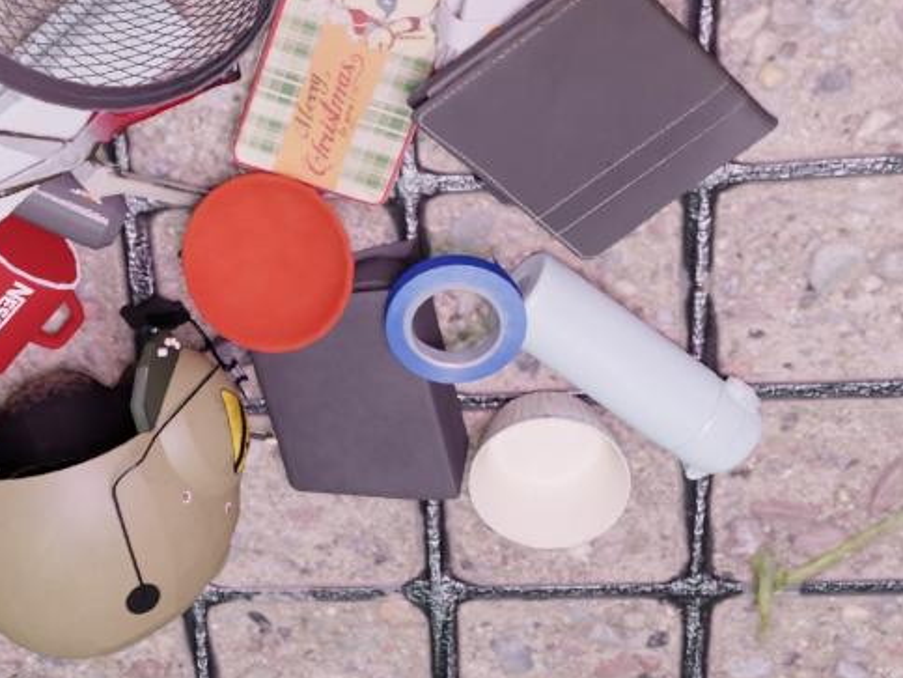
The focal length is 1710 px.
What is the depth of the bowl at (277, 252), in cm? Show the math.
Edges: (263, 172), (263, 353)
True span parallel to the image plane ≈ 12.3 cm
Apparent span = 353 − 172 = 181 px
Distance = focal length × true span ÷ apparent span = 1710 × 12.3 ÷ 181 = 116.2 cm
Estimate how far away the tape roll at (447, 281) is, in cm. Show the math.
Edges: (384, 320), (526, 320)
True span parallel to the image plane ≈ 9.6 cm
Apparent span = 526 − 384 = 142 px
Distance = focal length × true span ÷ apparent span = 1710 × 9.6 ÷ 142 = 115.6 cm
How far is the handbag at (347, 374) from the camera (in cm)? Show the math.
Edges: (363, 248), (419, 500)
True span parallel to the image plane ≈ 18.8 cm
Apparent span = √((419 − 363)² + (500 − 248)²) = 258 px
Distance = focal length × true span ÷ apparent span = 1710 × 18.8 ÷ 258 = 124.6 cm
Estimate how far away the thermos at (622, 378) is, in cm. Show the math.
Edges: (510, 272), (750, 455)
True span parallel to the image plane ≈ 21.2 cm
Apparent span = √((750 − 510)² + (455 − 272)²) = 302 px
Distance = focal length × true span ÷ apparent span = 1710 × 21.2 ÷ 302 = 120.0 cm
